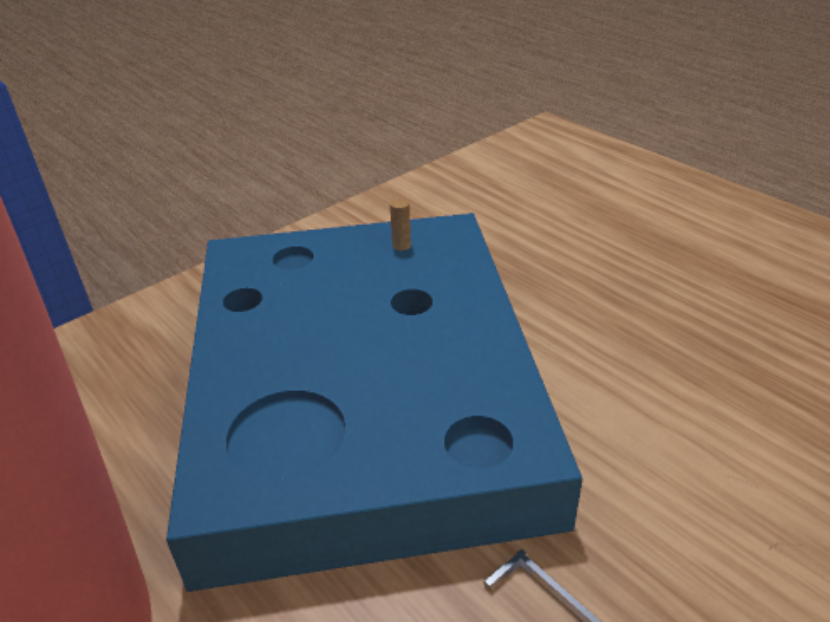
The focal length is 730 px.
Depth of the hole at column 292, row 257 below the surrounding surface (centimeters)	0.5
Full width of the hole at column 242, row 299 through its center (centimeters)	1.9
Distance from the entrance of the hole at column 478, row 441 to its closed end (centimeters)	0.8
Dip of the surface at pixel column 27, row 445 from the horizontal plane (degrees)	88
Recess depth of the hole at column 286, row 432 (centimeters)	0.5
